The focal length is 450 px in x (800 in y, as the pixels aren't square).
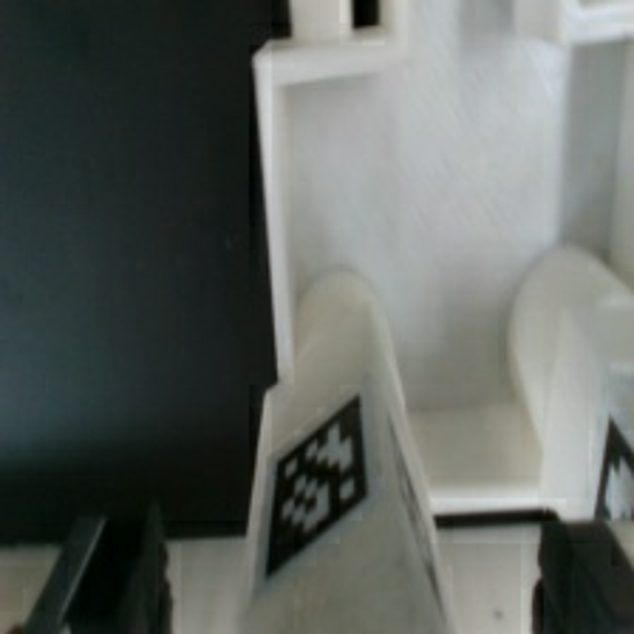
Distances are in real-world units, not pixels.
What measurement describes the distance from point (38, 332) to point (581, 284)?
0.17m

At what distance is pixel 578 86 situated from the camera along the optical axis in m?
0.13

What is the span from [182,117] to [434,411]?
9.4cm

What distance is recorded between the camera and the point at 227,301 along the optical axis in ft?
0.46

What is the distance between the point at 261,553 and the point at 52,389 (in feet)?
0.34

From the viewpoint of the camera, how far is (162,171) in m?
0.13

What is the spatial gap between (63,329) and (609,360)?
0.494ft

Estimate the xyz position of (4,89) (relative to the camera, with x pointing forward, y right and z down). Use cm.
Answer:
(12.6, -9.0, -3.5)

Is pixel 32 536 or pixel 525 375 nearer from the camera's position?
pixel 525 375

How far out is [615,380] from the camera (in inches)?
3.73

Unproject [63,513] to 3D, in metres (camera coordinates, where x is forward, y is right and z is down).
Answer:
(0.156, -0.090, 0.040)

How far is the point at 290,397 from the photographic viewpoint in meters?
0.10

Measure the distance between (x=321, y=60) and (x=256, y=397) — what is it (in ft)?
0.23

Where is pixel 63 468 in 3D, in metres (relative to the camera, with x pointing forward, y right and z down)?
(0.152, -0.088, 0.030)

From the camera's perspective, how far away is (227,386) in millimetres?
146

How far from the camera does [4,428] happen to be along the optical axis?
149 mm

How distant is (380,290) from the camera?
138 millimetres

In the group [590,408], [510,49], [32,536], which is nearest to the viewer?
[590,408]

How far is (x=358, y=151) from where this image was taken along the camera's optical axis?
129mm

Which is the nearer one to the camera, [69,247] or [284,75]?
[284,75]

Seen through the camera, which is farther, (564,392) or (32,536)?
(32,536)

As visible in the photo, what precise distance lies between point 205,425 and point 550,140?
117 millimetres

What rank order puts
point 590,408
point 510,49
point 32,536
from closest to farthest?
point 590,408 < point 510,49 < point 32,536
